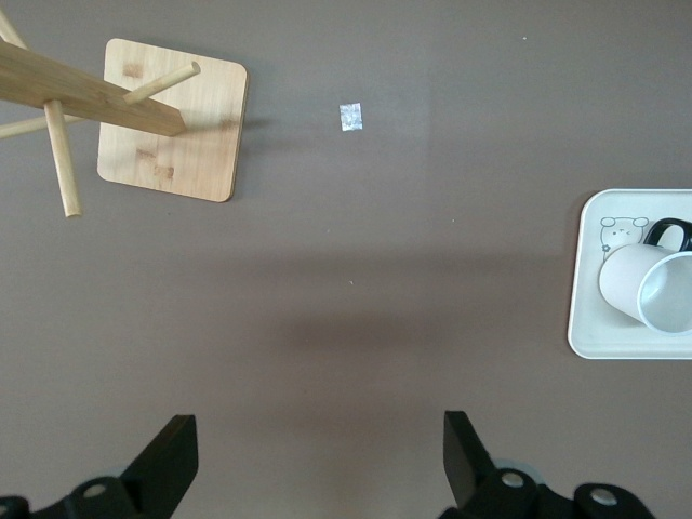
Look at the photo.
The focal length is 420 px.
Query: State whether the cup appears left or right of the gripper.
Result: right
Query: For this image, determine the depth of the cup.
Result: 44.5 centimeters
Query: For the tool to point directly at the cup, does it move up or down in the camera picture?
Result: up
